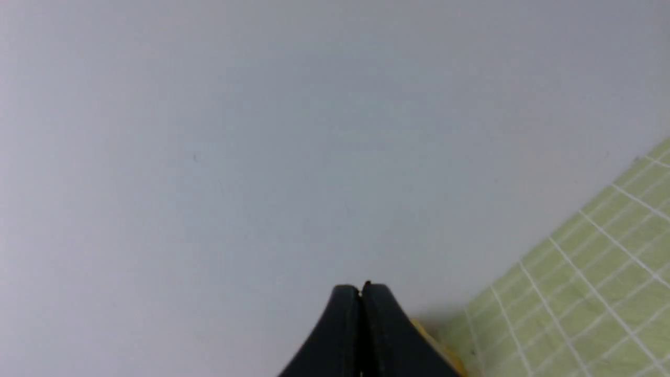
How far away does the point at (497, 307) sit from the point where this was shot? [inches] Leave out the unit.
22.4
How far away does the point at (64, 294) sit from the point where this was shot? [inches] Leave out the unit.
26.3
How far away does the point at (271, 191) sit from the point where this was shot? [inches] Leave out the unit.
23.7
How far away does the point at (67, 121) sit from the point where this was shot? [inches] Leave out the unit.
23.0
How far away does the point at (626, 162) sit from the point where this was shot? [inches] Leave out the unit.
22.2
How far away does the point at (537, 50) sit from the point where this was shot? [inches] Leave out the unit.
20.9
